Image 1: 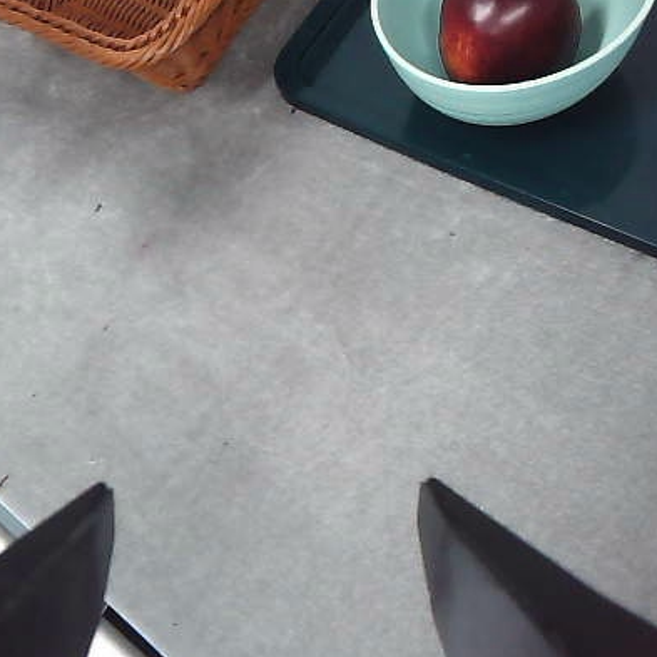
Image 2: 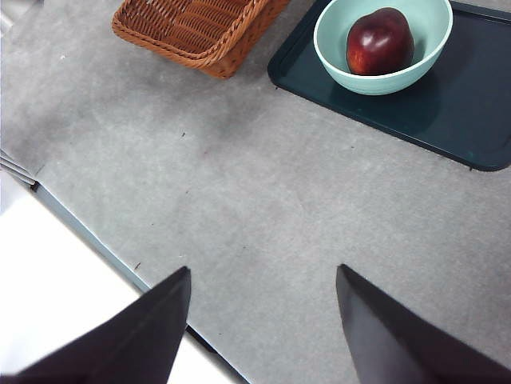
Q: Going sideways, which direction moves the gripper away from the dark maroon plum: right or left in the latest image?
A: left
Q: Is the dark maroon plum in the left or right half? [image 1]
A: right
